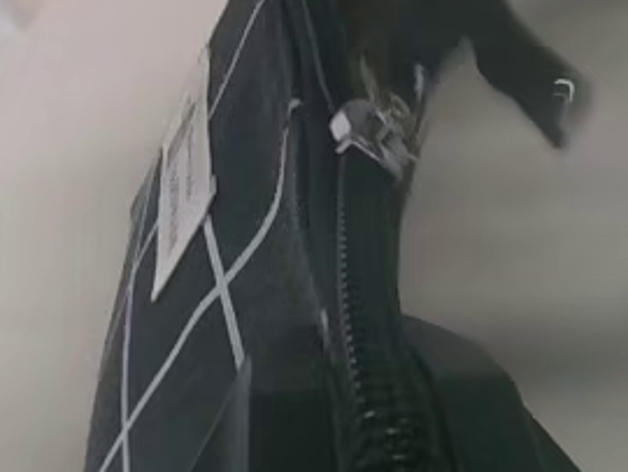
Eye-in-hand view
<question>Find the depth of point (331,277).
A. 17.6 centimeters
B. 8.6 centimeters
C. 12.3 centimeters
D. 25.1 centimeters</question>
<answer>B</answer>
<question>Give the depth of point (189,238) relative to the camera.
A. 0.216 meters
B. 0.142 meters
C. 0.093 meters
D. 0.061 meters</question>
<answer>B</answer>
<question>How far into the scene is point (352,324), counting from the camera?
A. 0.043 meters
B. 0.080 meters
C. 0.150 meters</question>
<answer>B</answer>
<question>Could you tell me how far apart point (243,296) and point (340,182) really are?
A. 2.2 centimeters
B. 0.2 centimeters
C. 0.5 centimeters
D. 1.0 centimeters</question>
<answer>A</answer>
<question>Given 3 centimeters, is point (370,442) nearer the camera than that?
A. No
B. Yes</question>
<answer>A</answer>
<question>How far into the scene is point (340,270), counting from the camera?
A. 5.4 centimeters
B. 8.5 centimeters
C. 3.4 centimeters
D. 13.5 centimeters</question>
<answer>B</answer>
